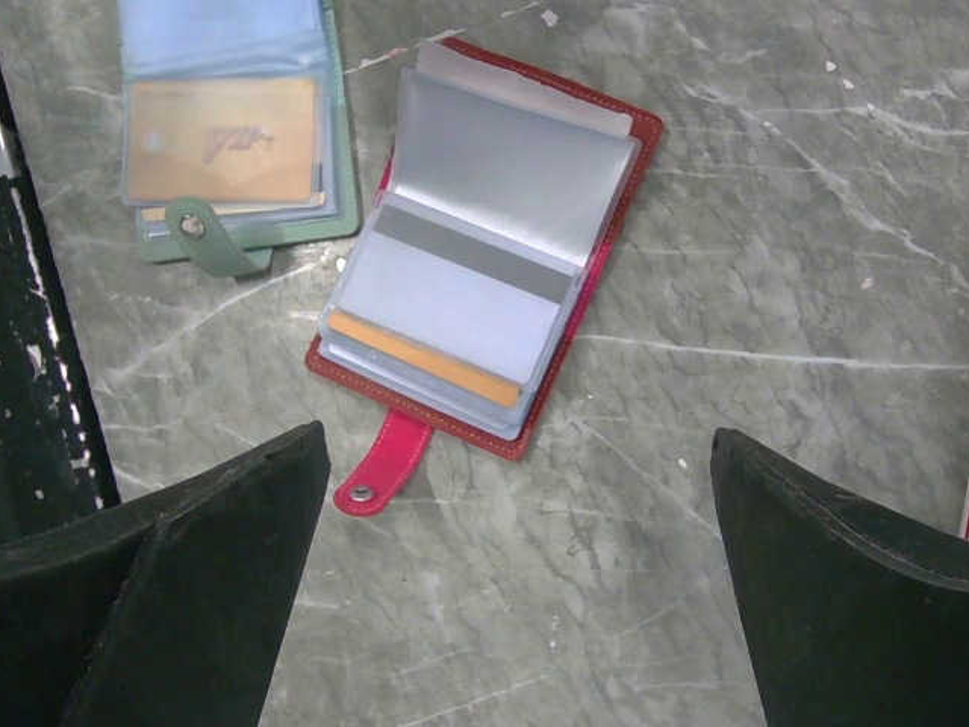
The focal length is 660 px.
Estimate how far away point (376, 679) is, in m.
0.290
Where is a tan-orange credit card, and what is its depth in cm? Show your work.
Position in the image: (223, 135)
Opposite edges: (129, 140), (318, 140)
Size in pixels = 318 − 129 = 189 px
Real size ≈ 8.8 cm
Distance = focal length × real size ÷ size in pixels = 660 × 8.8 ÷ 189 = 30.7 cm
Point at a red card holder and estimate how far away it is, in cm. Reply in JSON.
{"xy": [392, 461], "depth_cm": 28.2}
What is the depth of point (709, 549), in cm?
27.8
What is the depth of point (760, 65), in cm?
27.9
